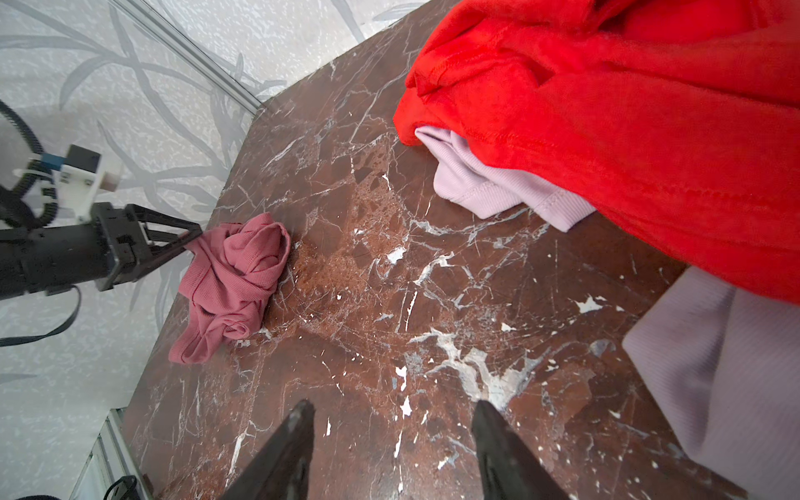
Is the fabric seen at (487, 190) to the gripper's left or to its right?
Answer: right
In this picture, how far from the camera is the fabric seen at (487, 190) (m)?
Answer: 0.216 m
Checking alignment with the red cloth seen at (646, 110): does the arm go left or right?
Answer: right
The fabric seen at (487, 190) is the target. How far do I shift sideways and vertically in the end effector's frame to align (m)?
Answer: right by 0.078 m, up by 0.030 m
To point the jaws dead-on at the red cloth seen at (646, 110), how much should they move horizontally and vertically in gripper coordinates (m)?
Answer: right by 0.102 m, up by 0.084 m
